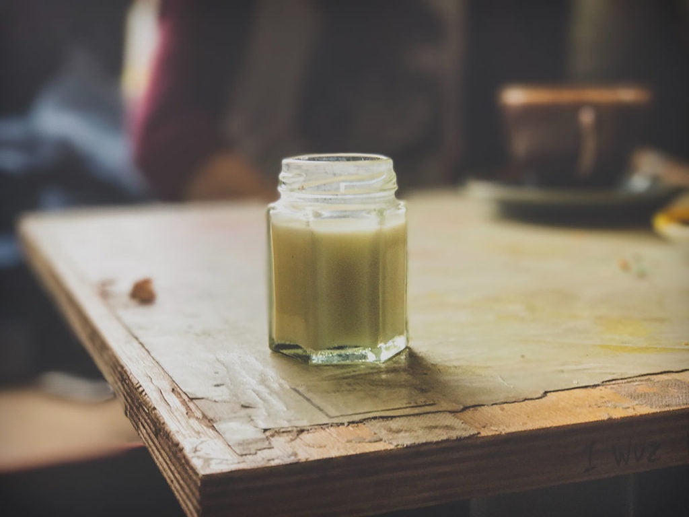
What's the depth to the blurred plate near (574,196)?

The depth is 0.692 m.

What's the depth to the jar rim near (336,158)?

The depth is 0.419 m.

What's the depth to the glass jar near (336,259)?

The depth is 0.404 m.

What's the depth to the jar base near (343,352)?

The depth is 0.407 m.

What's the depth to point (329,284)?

The depth is 0.405 m.

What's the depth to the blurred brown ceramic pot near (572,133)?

The depth is 0.713 m.

